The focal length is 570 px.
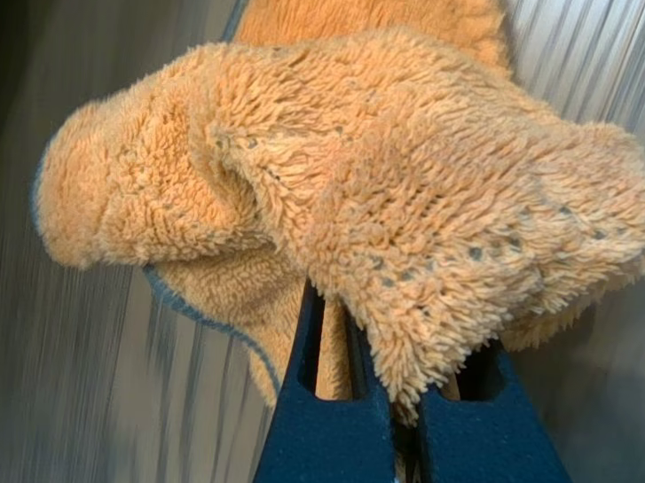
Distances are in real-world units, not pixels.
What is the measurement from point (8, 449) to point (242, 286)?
0.151 meters

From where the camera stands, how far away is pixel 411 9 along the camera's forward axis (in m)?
0.108

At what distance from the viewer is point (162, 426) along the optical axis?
16.3cm

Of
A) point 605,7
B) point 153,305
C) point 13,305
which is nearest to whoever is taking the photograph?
point 605,7

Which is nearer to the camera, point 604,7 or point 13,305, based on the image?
point 604,7

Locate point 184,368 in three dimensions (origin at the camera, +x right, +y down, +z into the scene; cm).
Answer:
(-3.7, 3.4, 15.5)

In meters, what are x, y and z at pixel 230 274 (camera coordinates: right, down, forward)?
(-0.020, 0.007, 0.126)

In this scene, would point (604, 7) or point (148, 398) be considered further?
point (148, 398)

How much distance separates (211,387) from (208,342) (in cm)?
1.2

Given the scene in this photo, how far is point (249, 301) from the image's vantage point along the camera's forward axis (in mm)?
128

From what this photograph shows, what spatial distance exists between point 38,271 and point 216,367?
85 millimetres

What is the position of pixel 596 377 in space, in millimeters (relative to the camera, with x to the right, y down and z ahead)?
(53, 26, 108)

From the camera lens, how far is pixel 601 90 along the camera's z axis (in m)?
0.118

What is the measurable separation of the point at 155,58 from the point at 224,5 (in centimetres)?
2.7

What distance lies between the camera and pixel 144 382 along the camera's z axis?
16.6 cm

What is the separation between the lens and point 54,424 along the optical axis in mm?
196

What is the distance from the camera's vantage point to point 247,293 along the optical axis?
5.00 inches

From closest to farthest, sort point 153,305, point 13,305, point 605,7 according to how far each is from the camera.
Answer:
point 605,7 → point 153,305 → point 13,305

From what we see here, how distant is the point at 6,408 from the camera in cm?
21.4

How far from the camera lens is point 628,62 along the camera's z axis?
12.3cm

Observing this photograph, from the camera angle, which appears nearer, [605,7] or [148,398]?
[605,7]

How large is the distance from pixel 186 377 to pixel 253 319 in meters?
0.037

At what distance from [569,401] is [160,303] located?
4.19 inches
